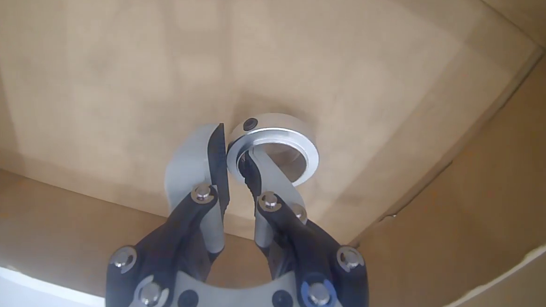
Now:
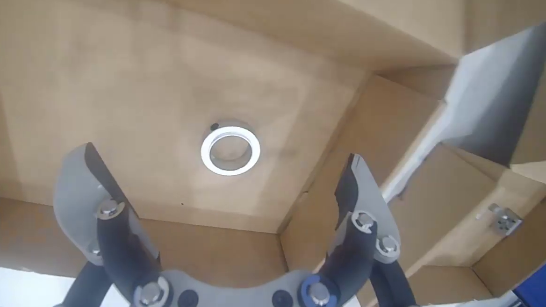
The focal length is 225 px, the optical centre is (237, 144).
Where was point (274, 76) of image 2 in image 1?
[392, 35]
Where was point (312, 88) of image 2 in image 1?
[446, 62]
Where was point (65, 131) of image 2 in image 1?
[74, 93]
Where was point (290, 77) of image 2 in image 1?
[417, 40]
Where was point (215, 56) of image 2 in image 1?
out of view
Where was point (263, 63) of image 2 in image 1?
[380, 10]
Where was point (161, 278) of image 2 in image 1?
on the gripper
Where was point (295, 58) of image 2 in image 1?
[433, 9]
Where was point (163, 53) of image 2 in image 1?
out of view
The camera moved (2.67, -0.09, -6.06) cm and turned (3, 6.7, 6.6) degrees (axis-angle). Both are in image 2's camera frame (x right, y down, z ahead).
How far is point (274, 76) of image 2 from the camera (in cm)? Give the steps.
Match in image 1: (392, 35)
Lens distortion: too large to triangulate
Estimated depth ≈ 17.5 cm
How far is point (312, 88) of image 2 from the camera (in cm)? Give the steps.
Match in image 1: (446, 62)
Lens distortion: too large to triangulate
Estimated depth ≈ 18.3 cm
